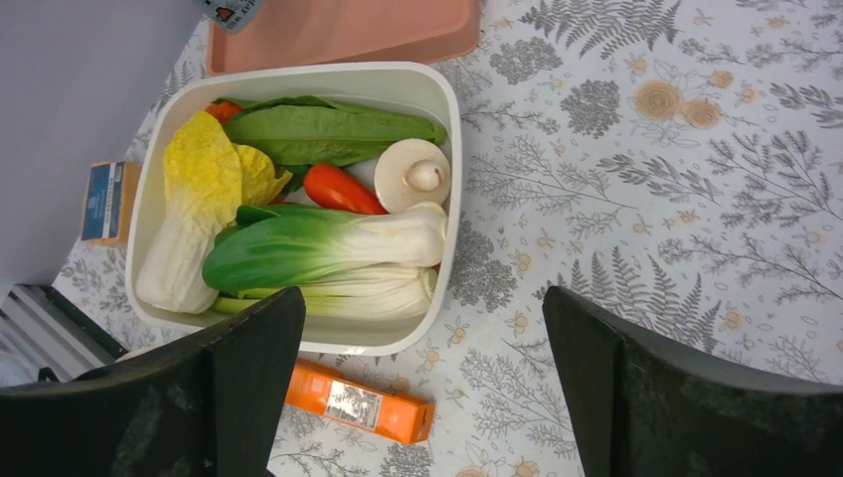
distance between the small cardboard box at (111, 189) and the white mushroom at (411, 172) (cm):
41.8
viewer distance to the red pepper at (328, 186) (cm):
44.8
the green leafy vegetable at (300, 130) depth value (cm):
44.9
